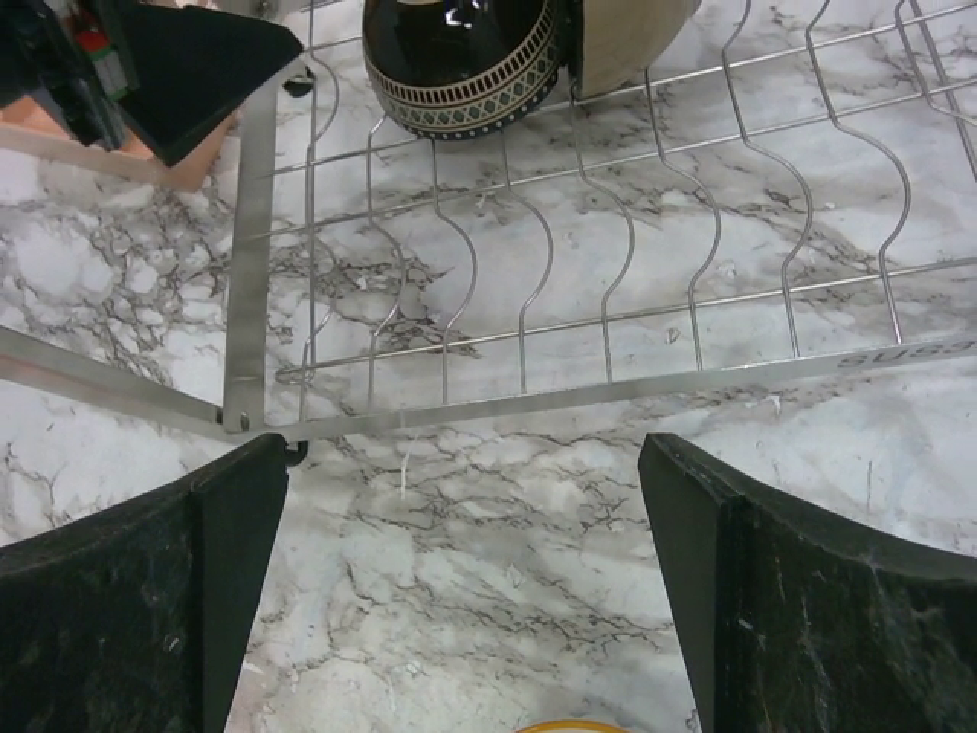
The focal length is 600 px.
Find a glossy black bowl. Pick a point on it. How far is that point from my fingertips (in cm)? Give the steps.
Where the fingertips would meet: at (463, 443), depth ≈ 14.9 cm
Glossy black bowl: at (455, 67), depth ≈ 28.6 cm
Ahead = object depth − fingertip depth = 28.6 − 14.9 = 13.7 cm
Right of the fingertips ≈ -1.0 cm
Down from the fingertips ≈ -16.2 cm
Straight-line distance = √(ahead² + right² + down²) = √(13.7² + (-1.0)² + (-16.2)²) = 21.2 cm
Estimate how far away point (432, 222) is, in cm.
36.6
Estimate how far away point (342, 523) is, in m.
0.33
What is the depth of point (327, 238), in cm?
38.4
